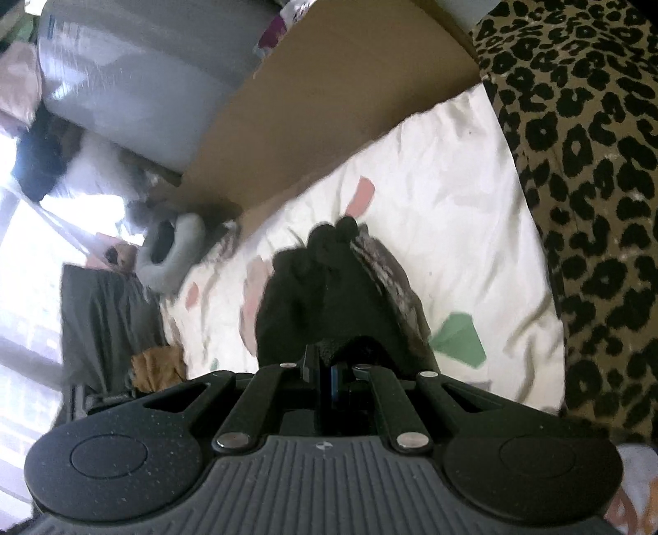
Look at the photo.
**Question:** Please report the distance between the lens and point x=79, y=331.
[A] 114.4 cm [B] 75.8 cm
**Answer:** B

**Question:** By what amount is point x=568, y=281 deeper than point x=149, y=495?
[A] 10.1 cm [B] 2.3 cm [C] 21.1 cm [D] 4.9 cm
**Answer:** A

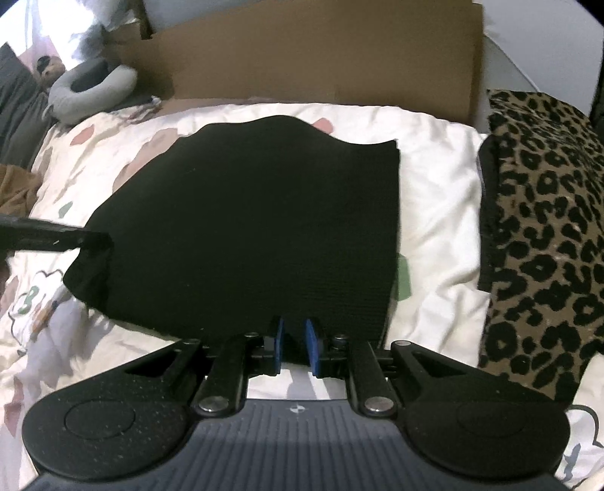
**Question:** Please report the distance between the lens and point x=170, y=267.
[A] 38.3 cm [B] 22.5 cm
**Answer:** B

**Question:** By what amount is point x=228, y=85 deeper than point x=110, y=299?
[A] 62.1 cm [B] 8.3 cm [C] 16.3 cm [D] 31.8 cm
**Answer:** D

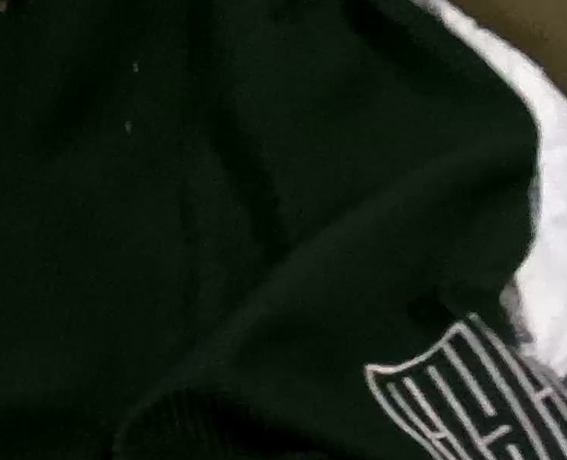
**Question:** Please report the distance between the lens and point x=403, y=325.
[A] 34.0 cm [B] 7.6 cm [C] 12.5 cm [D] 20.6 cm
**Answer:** D

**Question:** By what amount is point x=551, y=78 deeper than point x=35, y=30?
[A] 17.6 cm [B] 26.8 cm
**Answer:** B

